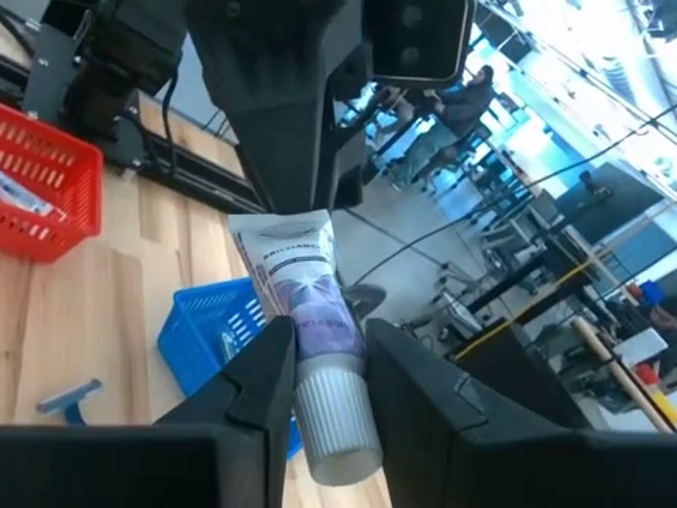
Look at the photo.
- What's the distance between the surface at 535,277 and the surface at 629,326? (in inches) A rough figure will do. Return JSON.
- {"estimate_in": 29}
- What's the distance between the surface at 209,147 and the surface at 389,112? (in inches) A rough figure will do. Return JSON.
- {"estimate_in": 163}
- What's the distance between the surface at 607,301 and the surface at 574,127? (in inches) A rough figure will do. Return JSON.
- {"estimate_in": 80}
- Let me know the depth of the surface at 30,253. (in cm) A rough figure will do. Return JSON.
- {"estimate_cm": 32}
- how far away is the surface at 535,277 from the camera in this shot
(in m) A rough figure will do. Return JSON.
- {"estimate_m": 3.42}
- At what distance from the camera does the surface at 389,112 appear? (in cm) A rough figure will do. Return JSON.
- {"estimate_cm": 455}
